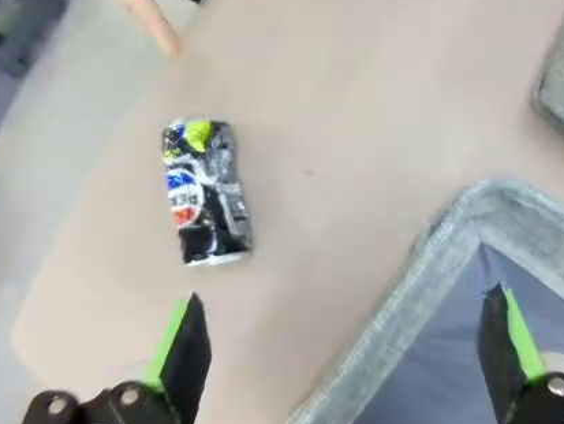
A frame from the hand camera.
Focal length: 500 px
length (the dark printed can): 10.5 cm
the dark printed can span across: 5.9 cm
estimated depth of the dark printed can: 35.6 cm
